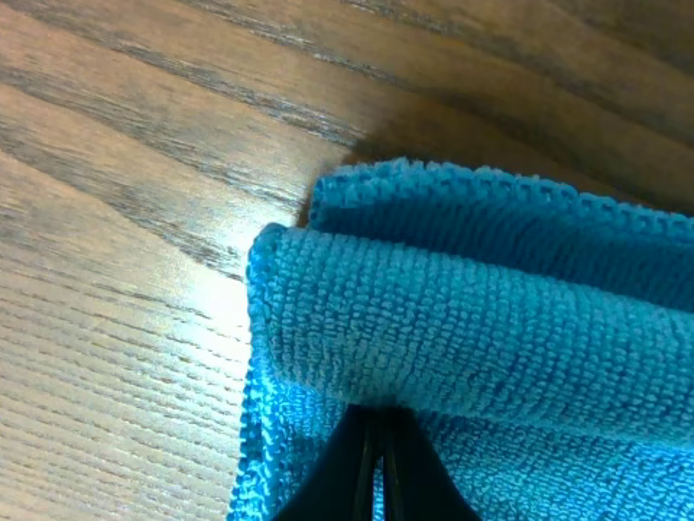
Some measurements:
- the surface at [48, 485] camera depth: 12 cm
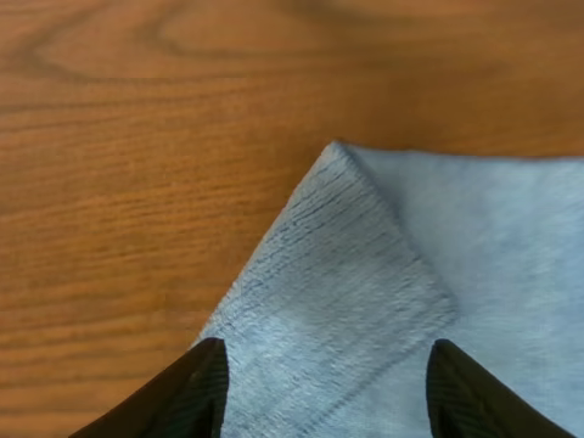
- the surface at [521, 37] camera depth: 24 cm
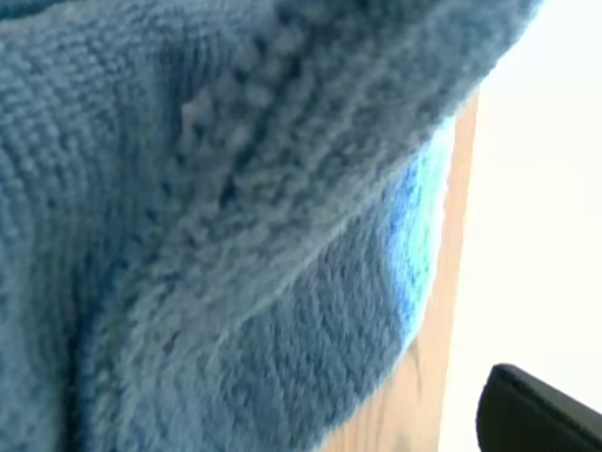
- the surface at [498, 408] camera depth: 10 cm
